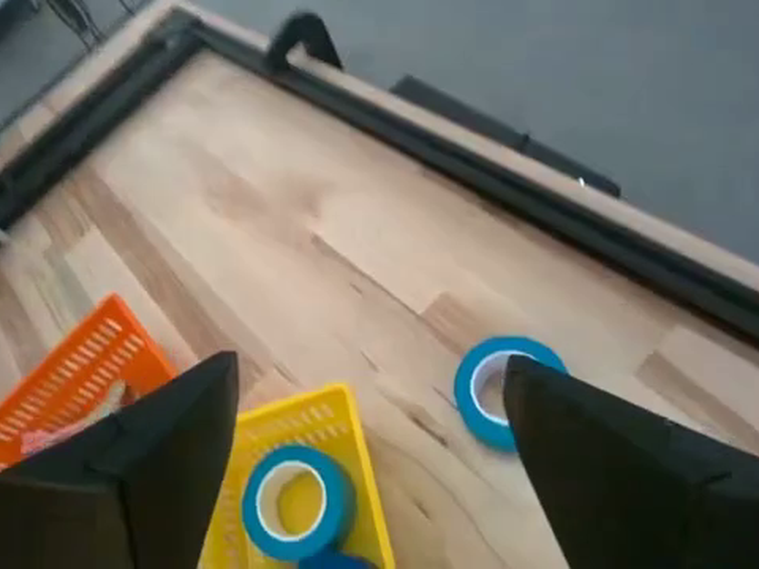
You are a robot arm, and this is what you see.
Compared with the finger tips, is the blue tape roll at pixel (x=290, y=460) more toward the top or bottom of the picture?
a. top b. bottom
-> b. bottom
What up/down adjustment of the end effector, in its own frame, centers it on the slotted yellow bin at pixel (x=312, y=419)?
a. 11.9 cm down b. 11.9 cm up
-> a. 11.9 cm down
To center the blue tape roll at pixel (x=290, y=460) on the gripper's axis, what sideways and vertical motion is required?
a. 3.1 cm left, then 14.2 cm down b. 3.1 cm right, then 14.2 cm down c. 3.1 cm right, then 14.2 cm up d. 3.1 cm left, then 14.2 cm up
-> a. 3.1 cm left, then 14.2 cm down
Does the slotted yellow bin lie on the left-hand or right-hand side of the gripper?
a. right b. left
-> b. left
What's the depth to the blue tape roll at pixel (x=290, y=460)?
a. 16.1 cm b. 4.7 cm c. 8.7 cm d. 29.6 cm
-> d. 29.6 cm
